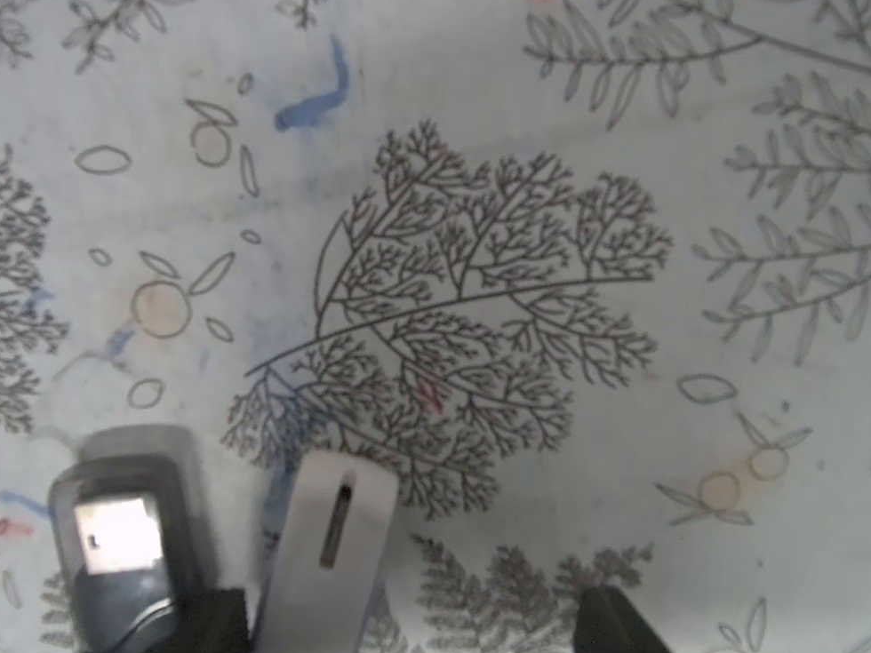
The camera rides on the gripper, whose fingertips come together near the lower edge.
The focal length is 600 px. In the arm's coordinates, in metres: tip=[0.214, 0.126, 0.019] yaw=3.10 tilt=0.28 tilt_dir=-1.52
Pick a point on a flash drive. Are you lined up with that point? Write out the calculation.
Flash drive: pixel (328, 553)
Spot straight below the gripper: (417, 580)
Gap right in the picture ≈ -0.014 m
Gap up in the picture ≈ 0.009 m
Picture right, in the arm's axes = (cos(yaw), sin(yaw)) = (cos(3.10), sin(3.10)) = (-0.999, 0.042)
Picture up, in the arm's axes = (-sin(yaw), cos(yaw)) = (-0.042, -0.999)
Move = gap right · picture right + gap up · picture up = -0.014 · (-0.999, 0.042) + 0.009 · (-0.042, -0.999) = (0.014, -0.010) m
Target = tip + move = (0.214, 0.126) + (0.014, -0.010) = (0.228, 0.116) m
Length of the move = √(0.014² + (-0.010)²) = 0.017 m
Lined up (within 0.02 m)? 0.017 < 0.02, so yes
